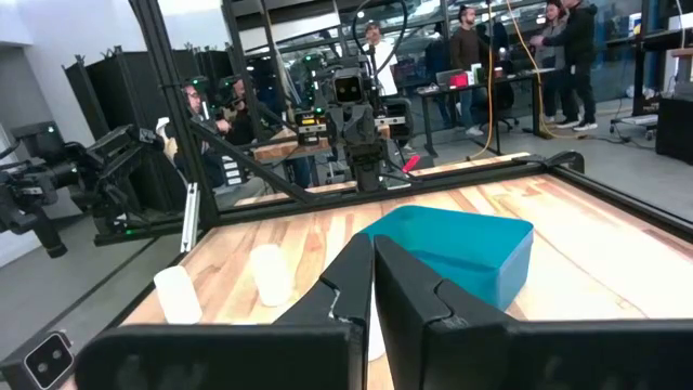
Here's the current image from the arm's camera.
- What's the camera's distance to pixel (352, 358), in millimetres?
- 34 mm
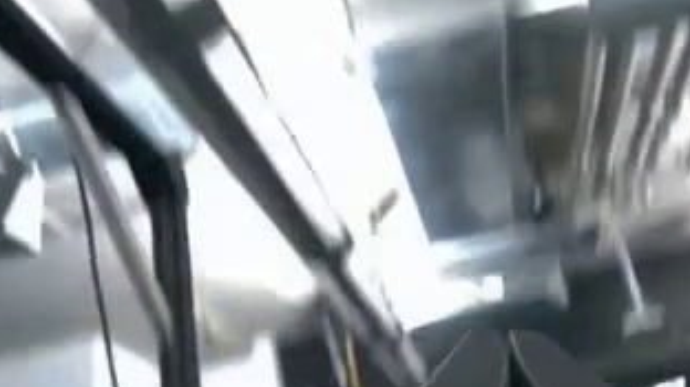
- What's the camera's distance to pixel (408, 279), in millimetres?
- 4106 mm
